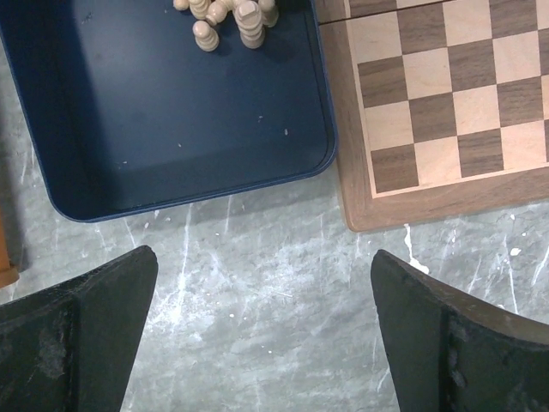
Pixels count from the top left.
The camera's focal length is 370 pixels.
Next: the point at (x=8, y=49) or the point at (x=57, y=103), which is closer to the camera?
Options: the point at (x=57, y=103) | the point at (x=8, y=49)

the point at (x=8, y=49)

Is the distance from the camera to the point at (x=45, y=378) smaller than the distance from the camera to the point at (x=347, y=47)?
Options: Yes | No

Yes

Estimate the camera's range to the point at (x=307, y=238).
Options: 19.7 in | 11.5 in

11.5 in

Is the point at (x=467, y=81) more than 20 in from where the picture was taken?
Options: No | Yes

No

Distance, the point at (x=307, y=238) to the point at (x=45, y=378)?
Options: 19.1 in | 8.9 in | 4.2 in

8.9 in

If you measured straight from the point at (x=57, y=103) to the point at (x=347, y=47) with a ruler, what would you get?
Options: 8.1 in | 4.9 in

8.1 in

